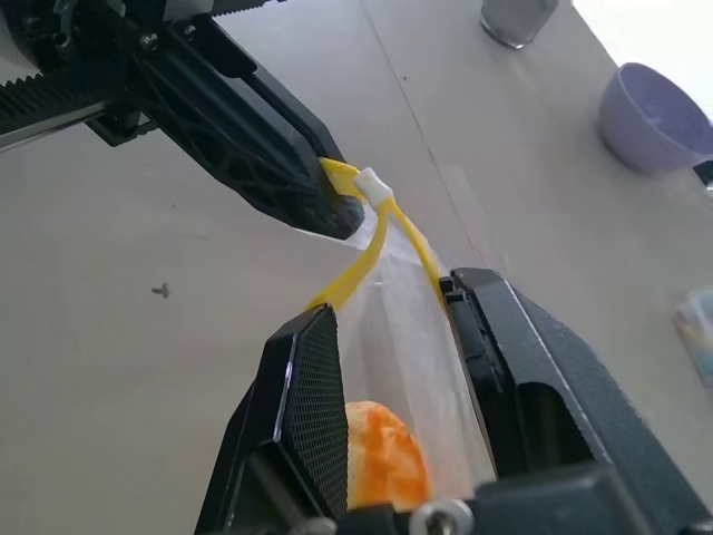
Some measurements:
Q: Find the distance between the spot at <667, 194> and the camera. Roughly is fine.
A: 50 centimetres or so.
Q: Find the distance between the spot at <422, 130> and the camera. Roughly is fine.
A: 38 centimetres or so.
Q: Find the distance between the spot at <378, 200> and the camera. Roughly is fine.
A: 12 centimetres or so.
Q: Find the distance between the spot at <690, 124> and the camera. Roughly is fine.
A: 50 centimetres or so.
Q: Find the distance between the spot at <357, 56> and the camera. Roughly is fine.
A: 39 centimetres or so.
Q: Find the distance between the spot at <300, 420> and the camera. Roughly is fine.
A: 7 centimetres or so.
